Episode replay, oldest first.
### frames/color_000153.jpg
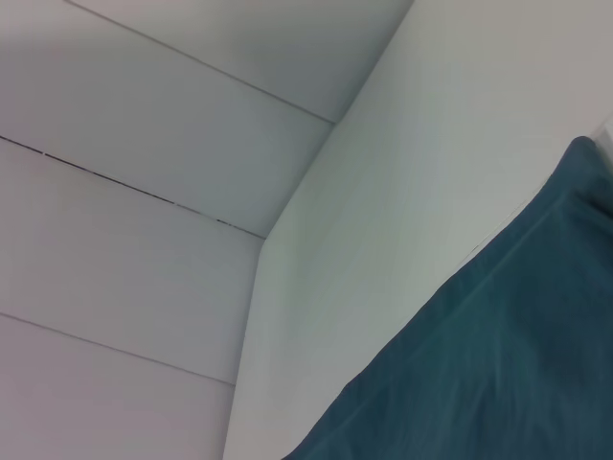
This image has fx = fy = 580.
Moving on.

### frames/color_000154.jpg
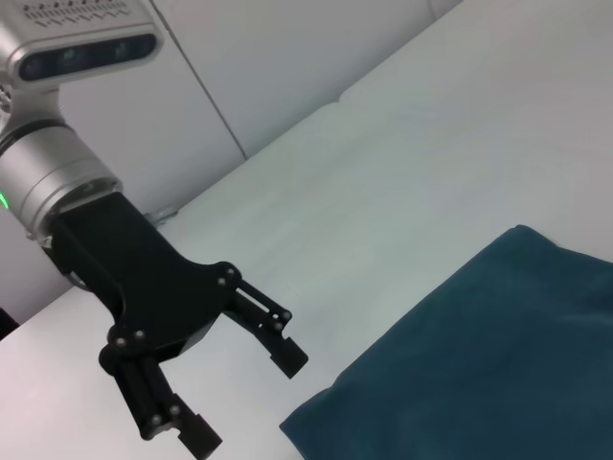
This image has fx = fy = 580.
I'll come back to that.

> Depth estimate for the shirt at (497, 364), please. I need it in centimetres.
Roughly 38.5 centimetres.
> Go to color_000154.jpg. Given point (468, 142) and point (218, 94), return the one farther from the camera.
Probably point (218, 94).
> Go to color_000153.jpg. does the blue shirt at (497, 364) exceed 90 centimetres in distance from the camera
no
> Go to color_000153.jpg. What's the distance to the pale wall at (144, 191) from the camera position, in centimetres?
I'd estimate 126.3 centimetres.
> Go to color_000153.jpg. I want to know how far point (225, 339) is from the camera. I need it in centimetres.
Point (225, 339) sits about 116.0 centimetres away.
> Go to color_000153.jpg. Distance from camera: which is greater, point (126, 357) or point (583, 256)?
That's point (126, 357).
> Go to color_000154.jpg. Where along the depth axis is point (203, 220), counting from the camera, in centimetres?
76.0 centimetres from the camera.
